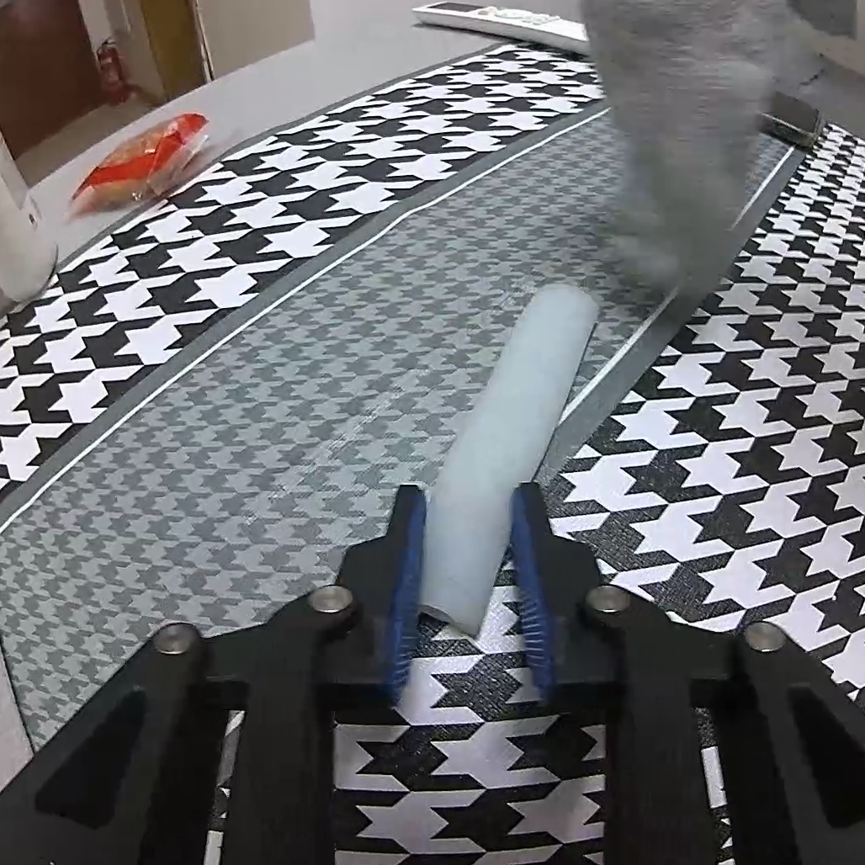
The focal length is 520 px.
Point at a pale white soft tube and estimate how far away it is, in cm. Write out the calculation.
Pixel: (506, 432)
Edge pixels: (458, 436), (538, 466)
Span in the image = √((538 − 458)² + (466 − 436)²) = 85 px
True span ≈ 2.3 cm
Distance = focal length × true span ÷ span in the image = 520 × 2.3 ÷ 85 = 14.1 cm
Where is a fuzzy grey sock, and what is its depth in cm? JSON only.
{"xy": [689, 22], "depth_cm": 10.5}
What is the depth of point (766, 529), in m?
0.12
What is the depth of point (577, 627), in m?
0.07
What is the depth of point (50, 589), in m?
0.11
